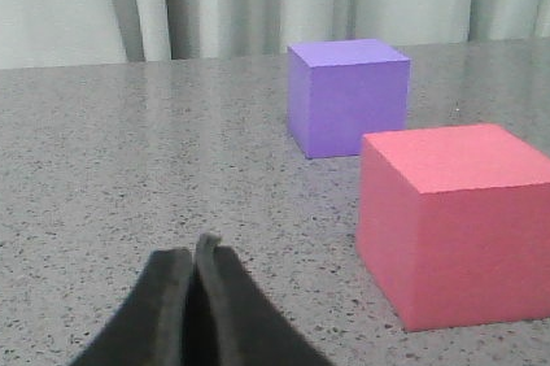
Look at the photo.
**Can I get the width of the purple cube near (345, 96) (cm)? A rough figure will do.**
8 cm

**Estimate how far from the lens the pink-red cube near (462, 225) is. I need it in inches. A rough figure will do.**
9 in

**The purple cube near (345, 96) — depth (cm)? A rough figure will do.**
38 cm

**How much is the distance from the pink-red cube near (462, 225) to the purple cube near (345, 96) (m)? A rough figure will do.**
0.17 m

